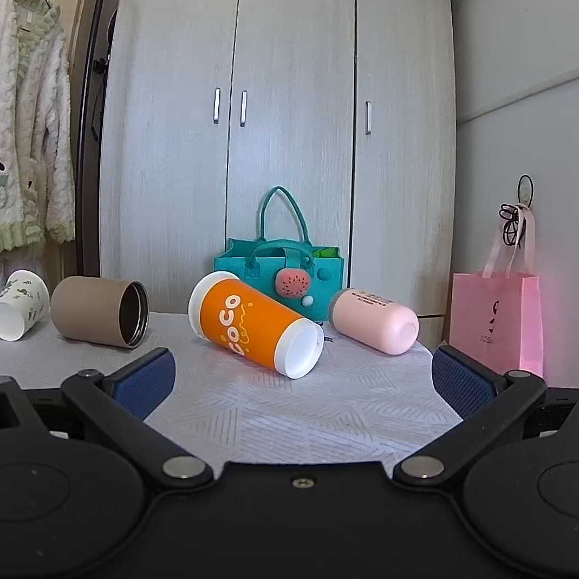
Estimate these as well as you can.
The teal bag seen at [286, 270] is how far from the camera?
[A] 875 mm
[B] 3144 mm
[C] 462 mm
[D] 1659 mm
[A]

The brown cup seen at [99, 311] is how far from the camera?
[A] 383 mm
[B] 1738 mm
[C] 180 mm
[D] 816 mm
[A]

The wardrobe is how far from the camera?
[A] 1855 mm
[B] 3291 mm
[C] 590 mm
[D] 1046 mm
[D]

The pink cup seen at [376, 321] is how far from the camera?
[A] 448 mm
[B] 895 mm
[A]

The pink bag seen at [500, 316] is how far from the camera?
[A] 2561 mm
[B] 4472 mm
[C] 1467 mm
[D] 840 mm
[D]

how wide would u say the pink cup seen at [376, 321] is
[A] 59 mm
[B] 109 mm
[A]

